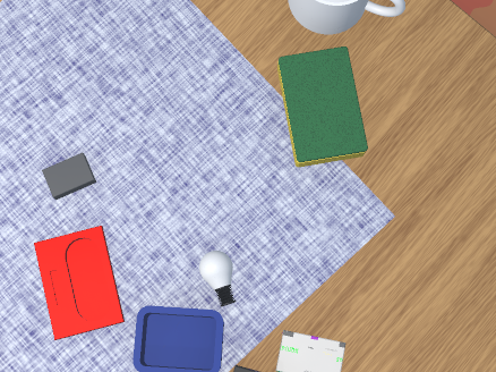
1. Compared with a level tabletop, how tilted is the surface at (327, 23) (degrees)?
90°
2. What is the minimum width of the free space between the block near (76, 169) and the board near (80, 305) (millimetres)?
37 millimetres
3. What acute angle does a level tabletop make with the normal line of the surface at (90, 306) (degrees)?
90°
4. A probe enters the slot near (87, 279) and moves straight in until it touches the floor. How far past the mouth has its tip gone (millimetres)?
8 millimetres
